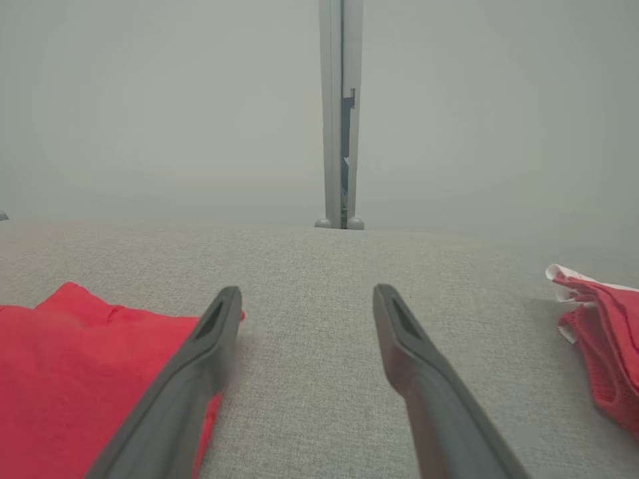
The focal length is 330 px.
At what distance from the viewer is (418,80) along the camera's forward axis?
610mm

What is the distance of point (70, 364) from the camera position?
193 millimetres

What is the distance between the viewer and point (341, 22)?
0.592 m

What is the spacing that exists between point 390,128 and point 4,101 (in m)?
0.899

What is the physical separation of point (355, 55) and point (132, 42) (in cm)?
43.6

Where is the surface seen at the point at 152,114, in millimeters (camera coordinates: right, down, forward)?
(-362, -270, 708)

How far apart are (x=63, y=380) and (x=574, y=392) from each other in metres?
0.339

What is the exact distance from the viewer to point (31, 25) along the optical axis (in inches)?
25.66

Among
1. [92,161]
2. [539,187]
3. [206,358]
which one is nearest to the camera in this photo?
[206,358]

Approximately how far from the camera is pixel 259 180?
29.27 inches

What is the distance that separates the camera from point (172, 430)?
57 mm

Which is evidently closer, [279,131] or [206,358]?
[206,358]

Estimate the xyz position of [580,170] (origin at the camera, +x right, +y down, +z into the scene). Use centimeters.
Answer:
(48.5, -12.7, 62.8)

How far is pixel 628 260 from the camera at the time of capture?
0.387m

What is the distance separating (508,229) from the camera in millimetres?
705

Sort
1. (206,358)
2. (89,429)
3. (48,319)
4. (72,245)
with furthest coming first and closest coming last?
1. (72,245)
2. (48,319)
3. (89,429)
4. (206,358)

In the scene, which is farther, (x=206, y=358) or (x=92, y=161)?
(x=92, y=161)

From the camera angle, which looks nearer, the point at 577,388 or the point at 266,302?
the point at 577,388

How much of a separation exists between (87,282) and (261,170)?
458 millimetres

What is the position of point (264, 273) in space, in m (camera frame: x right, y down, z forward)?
(-0.059, 0.036, 0.347)

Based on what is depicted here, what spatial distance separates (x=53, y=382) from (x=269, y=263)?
220 millimetres

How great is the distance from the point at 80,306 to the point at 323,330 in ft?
0.715

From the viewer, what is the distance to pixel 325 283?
1.082 ft
